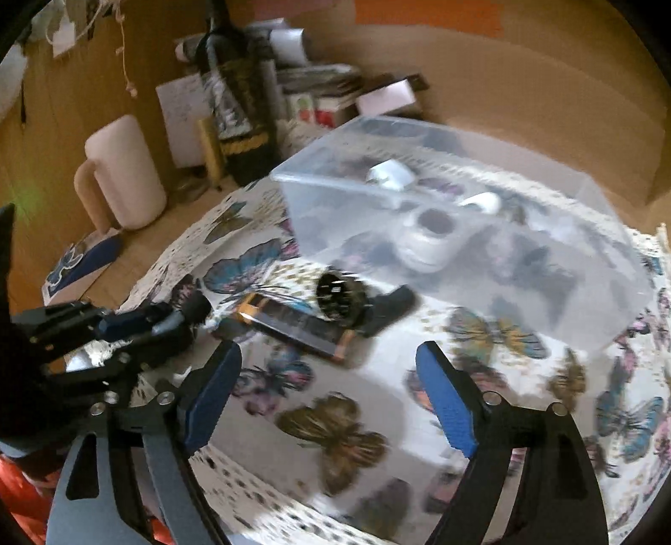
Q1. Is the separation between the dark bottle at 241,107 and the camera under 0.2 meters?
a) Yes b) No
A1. b

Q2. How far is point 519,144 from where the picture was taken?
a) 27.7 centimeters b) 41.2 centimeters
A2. a

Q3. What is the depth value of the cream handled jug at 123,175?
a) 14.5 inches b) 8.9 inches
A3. b

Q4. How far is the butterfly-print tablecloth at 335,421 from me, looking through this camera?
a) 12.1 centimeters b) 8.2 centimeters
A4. a

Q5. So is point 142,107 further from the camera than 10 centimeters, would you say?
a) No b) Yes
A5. b

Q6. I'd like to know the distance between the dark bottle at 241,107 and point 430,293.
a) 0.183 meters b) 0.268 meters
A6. b

